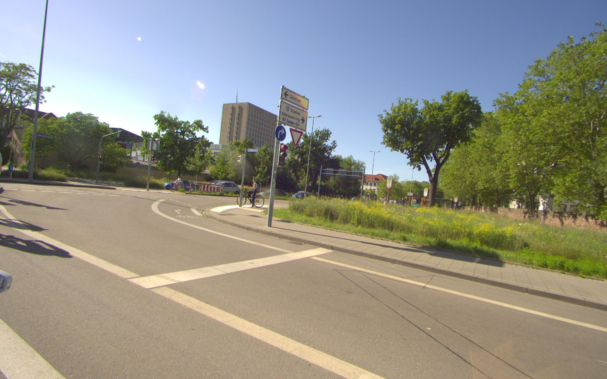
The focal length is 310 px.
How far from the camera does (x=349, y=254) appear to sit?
9.26 metres

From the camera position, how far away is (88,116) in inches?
1602

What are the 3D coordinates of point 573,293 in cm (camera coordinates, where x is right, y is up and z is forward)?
(599, -206, 696)

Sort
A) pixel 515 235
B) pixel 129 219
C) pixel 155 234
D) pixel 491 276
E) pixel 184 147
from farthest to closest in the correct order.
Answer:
pixel 184 147 > pixel 515 235 > pixel 129 219 > pixel 155 234 > pixel 491 276

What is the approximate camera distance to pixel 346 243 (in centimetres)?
1049

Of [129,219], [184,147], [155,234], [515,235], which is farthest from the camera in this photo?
[184,147]

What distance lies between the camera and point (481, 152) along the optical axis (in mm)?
39041

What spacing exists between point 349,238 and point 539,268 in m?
5.85

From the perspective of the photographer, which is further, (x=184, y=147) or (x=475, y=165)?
(x=184, y=147)

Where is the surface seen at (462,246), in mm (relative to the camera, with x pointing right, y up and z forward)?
(5517, -1647, 10917)

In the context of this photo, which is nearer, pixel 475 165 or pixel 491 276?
pixel 491 276

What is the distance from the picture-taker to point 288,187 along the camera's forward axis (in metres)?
79.1

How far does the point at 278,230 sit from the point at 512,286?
7.27 meters

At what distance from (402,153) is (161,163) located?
131 feet

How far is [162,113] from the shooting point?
50748 mm

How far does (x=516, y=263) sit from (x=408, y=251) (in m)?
3.19

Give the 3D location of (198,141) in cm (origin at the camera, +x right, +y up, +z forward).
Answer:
(-1887, 964, 5520)

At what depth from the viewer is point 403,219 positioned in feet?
49.1

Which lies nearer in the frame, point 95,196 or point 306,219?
point 306,219

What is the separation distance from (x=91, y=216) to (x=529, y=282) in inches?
501

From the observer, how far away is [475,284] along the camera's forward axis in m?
7.33

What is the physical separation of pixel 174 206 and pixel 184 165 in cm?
3638

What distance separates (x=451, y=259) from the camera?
374 inches
